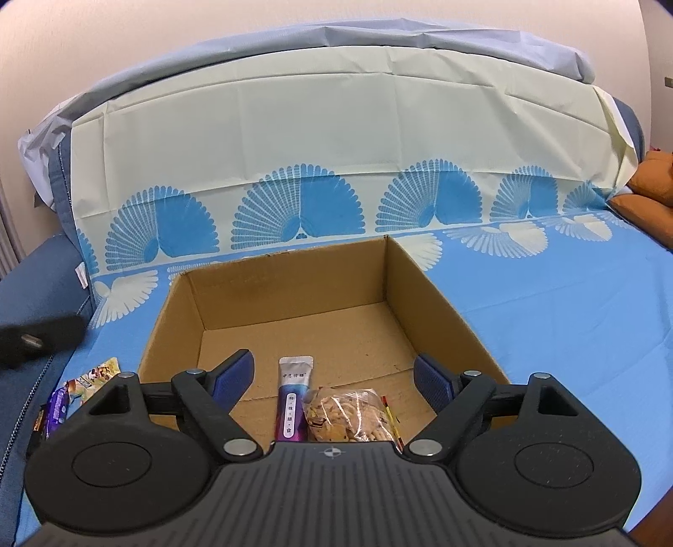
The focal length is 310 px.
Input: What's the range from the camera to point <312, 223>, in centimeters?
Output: Around 64.1 centimeters.
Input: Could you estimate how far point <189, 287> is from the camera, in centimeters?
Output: Depth: 38.2 centimeters.
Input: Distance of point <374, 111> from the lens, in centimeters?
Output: Maybe 58.3 centimeters.
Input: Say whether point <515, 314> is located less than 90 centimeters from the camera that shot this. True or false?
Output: True.
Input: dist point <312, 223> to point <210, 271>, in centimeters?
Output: Best guess: 30.5 centimeters.
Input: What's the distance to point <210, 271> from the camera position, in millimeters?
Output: About 379 millimeters from the camera.
